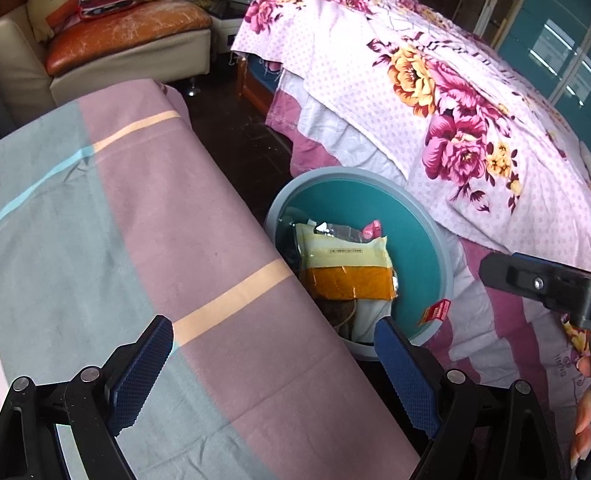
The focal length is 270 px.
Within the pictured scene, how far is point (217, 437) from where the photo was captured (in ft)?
0.422

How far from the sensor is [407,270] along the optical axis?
376mm

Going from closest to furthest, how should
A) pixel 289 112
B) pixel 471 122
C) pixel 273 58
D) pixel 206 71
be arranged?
pixel 471 122
pixel 273 58
pixel 289 112
pixel 206 71

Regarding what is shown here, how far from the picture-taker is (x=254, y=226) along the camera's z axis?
0.208 meters

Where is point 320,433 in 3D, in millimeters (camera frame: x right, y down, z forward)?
(19, 125, 143)

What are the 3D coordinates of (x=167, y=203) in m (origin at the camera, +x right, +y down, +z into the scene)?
(-0.101, -0.029, 0.197)

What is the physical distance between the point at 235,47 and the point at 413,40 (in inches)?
17.17

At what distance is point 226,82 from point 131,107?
109.3 cm

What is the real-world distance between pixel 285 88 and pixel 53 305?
1.954 feet

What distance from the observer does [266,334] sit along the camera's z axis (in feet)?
0.554

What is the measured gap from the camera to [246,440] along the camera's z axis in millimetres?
132

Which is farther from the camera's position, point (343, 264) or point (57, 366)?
point (343, 264)

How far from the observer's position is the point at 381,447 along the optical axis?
5.66 inches

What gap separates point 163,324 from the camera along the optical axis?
3.82 inches

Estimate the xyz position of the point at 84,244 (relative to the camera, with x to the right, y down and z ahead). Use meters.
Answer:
(-0.163, 0.003, 0.165)

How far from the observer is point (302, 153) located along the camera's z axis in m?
0.586

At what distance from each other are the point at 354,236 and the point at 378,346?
27.1 centimetres

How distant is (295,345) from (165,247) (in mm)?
115

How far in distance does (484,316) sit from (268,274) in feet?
1.288

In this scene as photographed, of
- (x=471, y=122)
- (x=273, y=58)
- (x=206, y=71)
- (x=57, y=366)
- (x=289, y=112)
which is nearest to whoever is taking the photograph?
(x=57, y=366)

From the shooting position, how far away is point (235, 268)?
0.186 metres

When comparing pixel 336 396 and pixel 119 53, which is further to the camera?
pixel 119 53
